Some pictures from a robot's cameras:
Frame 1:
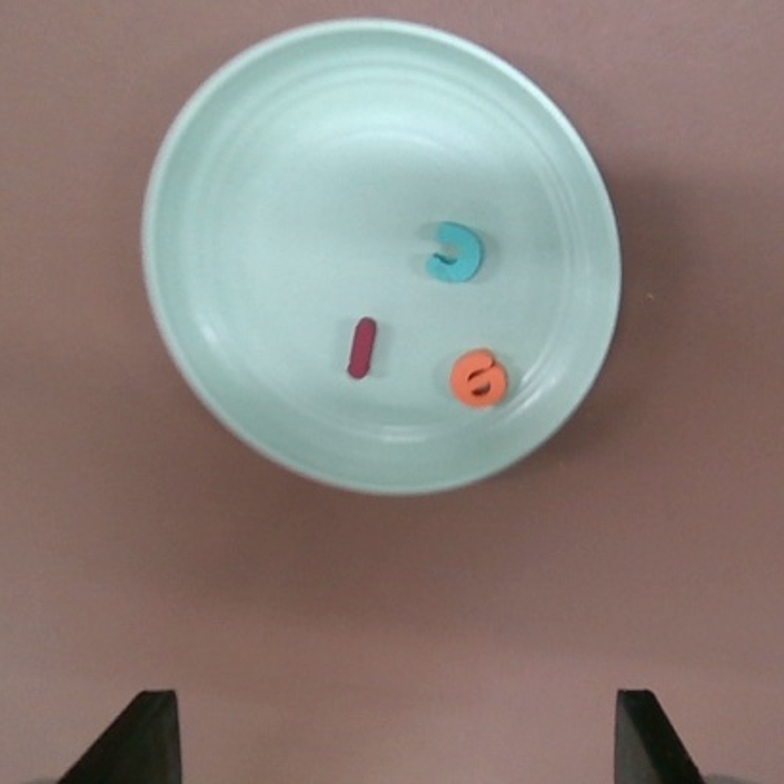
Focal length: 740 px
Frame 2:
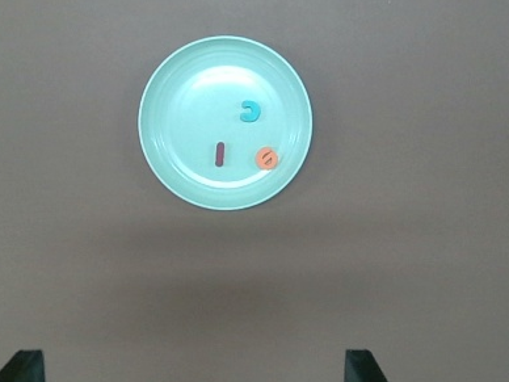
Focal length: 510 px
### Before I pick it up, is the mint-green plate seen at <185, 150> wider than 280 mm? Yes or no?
no

